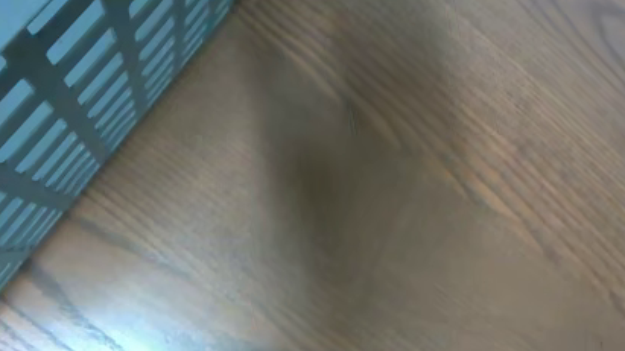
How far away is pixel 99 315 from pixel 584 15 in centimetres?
50.9

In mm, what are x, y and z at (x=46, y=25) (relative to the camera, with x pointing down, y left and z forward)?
(-46, 82, 163)

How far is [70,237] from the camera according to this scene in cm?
35.8

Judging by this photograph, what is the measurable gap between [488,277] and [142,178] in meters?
0.290

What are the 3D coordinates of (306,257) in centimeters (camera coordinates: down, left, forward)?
(6.5, 0.4, 38.5)

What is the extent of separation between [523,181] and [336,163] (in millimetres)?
173

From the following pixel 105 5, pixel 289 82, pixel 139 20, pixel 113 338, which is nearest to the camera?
pixel 105 5

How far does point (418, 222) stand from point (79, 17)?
297mm

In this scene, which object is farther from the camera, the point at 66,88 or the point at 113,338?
the point at 113,338

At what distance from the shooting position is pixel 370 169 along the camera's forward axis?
1.342ft

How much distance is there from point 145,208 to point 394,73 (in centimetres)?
23.2

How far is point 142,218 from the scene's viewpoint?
1.212 feet

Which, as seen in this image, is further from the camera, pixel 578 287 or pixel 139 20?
pixel 578 287

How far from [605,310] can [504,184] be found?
0.494ft

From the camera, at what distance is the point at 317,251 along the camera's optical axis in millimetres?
387

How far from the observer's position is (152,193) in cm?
37.4

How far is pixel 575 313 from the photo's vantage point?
0.415 m

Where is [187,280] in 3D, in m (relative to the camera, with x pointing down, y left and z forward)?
(0.078, 0.091, 0.366)

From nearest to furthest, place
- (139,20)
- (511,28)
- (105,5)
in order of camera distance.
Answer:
(105,5) < (139,20) < (511,28)

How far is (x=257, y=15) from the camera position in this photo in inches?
16.49

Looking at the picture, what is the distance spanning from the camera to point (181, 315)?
1.182 ft

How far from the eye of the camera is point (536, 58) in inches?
18.15

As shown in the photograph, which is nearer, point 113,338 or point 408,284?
point 113,338
